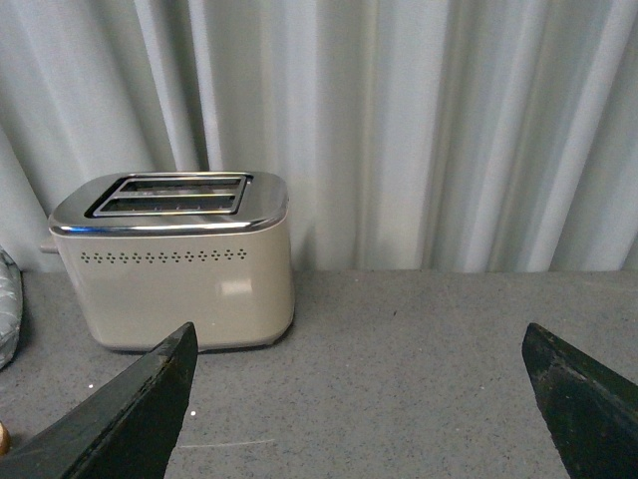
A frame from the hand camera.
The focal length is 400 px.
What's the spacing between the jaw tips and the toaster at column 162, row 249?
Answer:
About 342 mm.
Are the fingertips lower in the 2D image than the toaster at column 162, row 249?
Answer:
Yes.
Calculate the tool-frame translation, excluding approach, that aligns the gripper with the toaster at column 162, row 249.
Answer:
167 mm to the left; 135 mm down.
